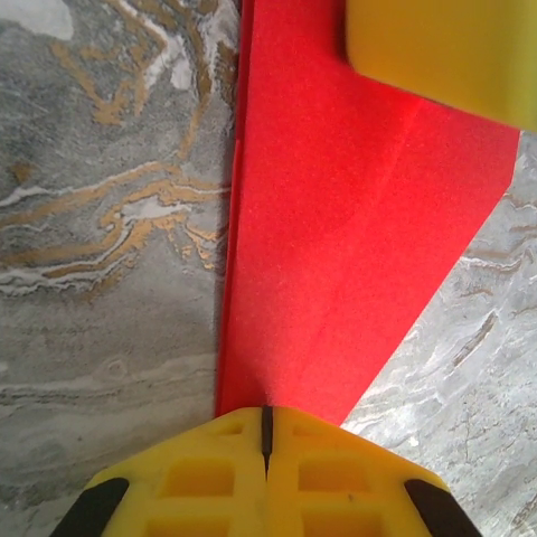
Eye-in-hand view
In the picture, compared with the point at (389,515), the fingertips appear higher.
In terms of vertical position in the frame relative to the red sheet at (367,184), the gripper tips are further down.
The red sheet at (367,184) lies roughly 2 inches from the fingertips.
